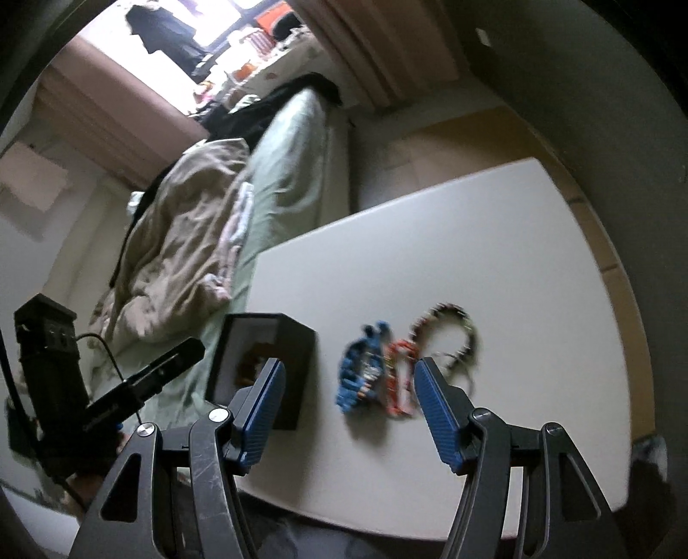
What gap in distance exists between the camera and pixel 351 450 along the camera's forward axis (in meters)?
0.214

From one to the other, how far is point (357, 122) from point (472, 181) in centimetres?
145.7

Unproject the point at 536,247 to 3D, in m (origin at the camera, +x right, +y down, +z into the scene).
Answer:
(0.173, -0.045, 0.195)

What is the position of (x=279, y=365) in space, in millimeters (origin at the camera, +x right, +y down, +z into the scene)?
(-30, 31, 112)

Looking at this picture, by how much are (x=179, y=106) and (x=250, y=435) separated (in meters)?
2.095

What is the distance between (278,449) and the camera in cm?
25.1

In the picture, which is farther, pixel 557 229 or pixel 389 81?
pixel 389 81

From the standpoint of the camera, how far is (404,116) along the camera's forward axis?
1.173 m

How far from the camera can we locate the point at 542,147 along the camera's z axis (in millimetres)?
671

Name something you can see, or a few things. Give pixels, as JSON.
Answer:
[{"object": "blue bracelet", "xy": [359, 372]}]

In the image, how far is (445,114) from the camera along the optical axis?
1015 mm

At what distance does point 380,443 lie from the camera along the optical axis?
20.4cm

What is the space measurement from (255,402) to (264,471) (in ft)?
0.779

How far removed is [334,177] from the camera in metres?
0.860

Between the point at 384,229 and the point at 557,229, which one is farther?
the point at 384,229

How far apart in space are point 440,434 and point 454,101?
59.77 inches

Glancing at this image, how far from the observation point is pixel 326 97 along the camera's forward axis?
3.279ft

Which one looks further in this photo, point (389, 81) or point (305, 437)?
point (389, 81)
